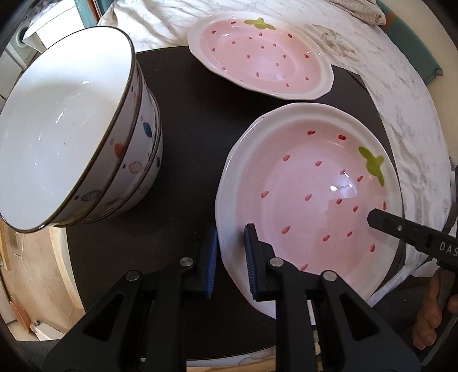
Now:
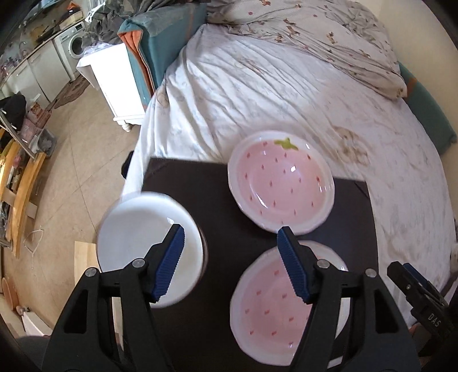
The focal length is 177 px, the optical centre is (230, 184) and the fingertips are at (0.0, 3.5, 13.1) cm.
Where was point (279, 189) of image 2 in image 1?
[260, 62]
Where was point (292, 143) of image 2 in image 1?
[267, 23]
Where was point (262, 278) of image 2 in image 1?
[263, 167]
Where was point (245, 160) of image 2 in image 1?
[210, 35]
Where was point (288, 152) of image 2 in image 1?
[263, 32]
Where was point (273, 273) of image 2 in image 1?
[282, 158]
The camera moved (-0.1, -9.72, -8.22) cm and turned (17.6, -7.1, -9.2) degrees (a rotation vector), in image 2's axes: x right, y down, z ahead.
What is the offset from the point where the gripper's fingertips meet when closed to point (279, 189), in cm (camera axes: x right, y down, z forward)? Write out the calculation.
Same point in image 1: (260, 62)
Lens distortion: too large to triangulate
Depth by eye ≈ 30.4 cm
Right of the camera ≈ 8.7 cm
Down from the camera ≈ 1.0 cm
From the fingertips = (right, down, depth) - fingertips = (8.7, 1.0, 30.4) - (0.0, 3.5, 13.1) = (8.7, -2.5, 17.3) cm
If I closed now, would that point be between the fingertips? no
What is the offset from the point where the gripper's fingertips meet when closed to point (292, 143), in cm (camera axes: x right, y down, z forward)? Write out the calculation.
Same point in image 1: (267, 23)
Lens distortion: too large to triangulate
Depth by eye ≈ 33.1 cm
Right of the camera ≈ 12.4 cm
Down from the camera ≈ -8.1 cm
From the fingertips = (right, down, depth) - fingertips = (12.4, -8.1, 33.1) - (0.0, 3.5, 13.1) = (12.4, -11.6, 20.0) cm
If I closed now, would that point be between the fingertips? no
